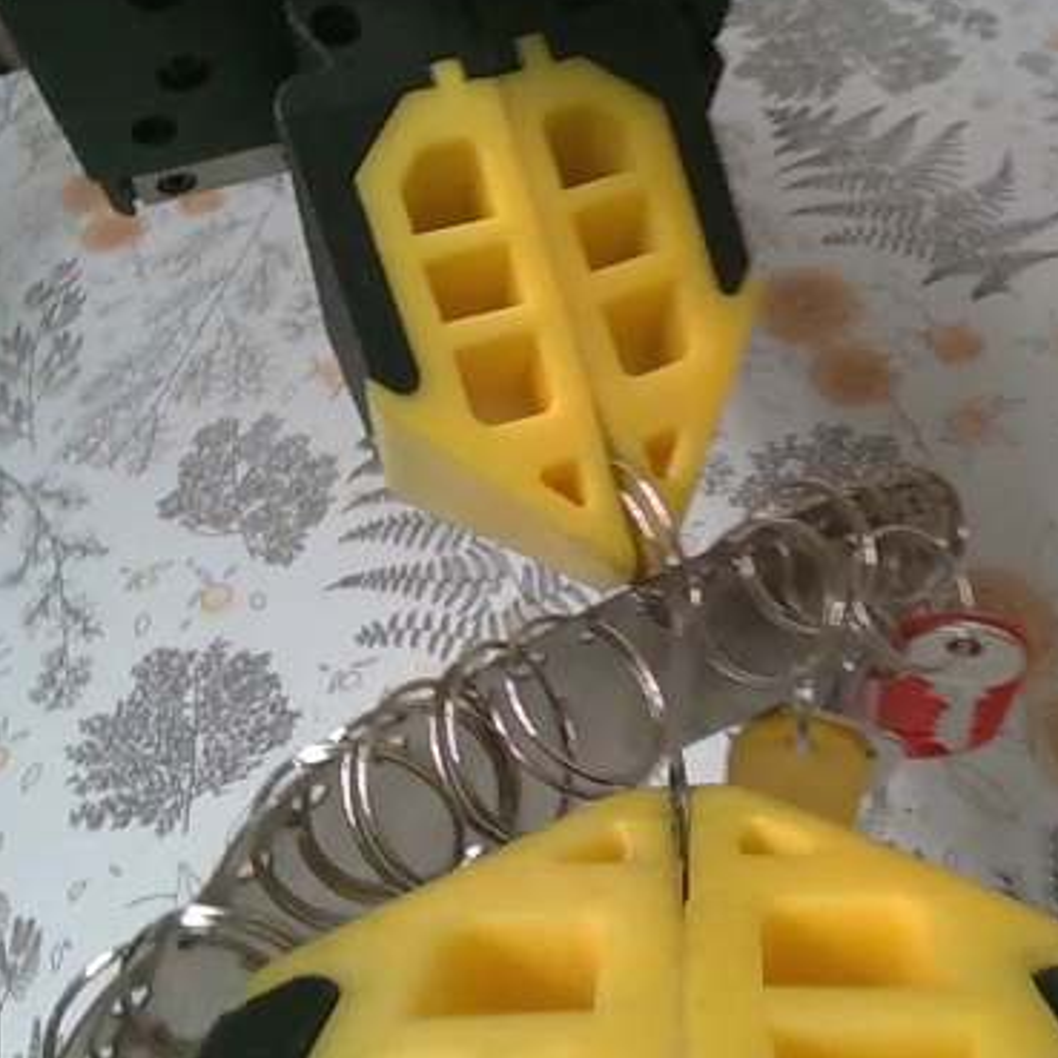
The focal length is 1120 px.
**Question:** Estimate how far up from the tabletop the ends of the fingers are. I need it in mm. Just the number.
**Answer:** 182

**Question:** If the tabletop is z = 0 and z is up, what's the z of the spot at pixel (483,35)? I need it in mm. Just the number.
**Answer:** 209

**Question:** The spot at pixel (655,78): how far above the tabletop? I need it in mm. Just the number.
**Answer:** 201

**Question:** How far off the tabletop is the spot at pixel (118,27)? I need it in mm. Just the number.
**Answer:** 215

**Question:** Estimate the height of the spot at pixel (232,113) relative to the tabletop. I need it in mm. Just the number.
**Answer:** 197

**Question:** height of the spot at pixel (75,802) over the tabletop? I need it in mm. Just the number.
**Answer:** 0

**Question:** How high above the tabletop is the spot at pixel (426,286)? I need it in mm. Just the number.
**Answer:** 191

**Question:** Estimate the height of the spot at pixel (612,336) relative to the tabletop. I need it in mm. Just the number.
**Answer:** 178

